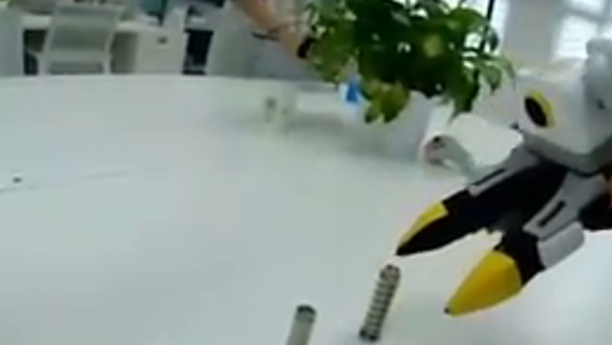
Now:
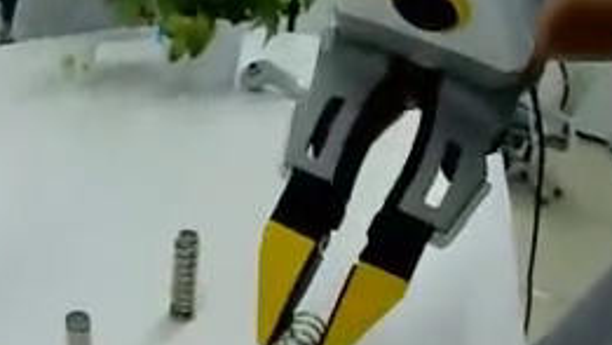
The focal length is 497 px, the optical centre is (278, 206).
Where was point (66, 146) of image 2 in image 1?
[267, 180]
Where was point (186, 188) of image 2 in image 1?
[374, 238]
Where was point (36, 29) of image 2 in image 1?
[229, 67]
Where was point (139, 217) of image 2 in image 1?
[333, 253]
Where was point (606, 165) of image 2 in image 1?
out of view
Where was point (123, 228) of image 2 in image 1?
[319, 259]
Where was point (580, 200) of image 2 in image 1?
out of view
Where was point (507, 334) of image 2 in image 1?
out of view
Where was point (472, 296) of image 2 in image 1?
out of view
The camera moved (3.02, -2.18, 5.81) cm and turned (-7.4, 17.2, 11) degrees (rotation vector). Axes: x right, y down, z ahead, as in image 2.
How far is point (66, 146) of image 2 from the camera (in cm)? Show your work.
Match in image 1: (267, 180)
Lens distortion: too large to triangulate
Depth by eye ≈ 52.8 cm
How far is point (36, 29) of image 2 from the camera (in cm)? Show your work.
Match in image 1: (229, 67)
Lens distortion: too large to triangulate
Depth by eye ≈ 136.0 cm
